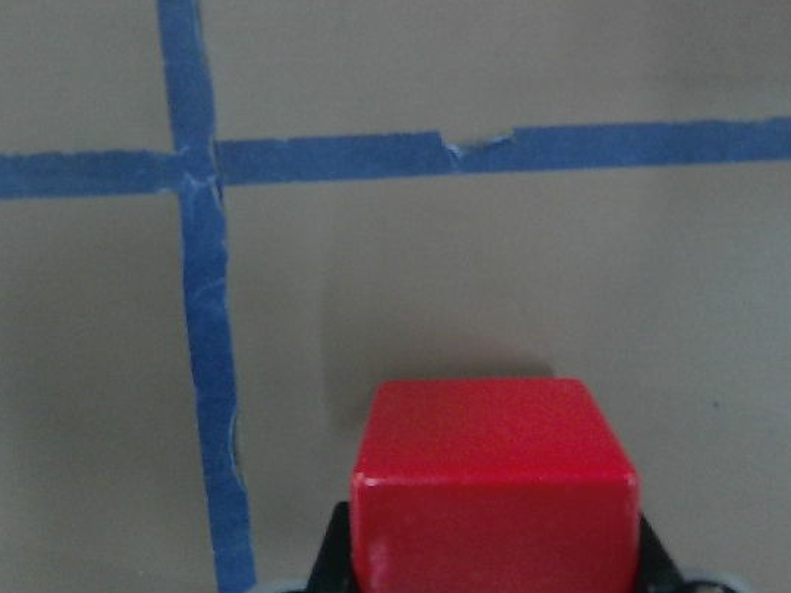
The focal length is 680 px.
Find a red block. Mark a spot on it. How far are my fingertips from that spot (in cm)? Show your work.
Where the fingertips would meet: at (480, 536), depth: about 16.0 cm
Red block: at (498, 488), depth: about 11.5 cm
Forward = object depth - fingertip depth = 11.5 - 16.0 = -4.5 cm
Right of the fingertips: about -0.1 cm
Down from the fingertips: about -2.4 cm
Straight-line distance = sqrt(forward^2 + right^2 + down^2) = sqrt((-4.5)^2 + (-0.1)^2 + (-2.4)^2) = 5.1 cm
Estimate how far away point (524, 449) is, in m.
0.123
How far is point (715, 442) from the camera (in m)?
0.171
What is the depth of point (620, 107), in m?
0.153
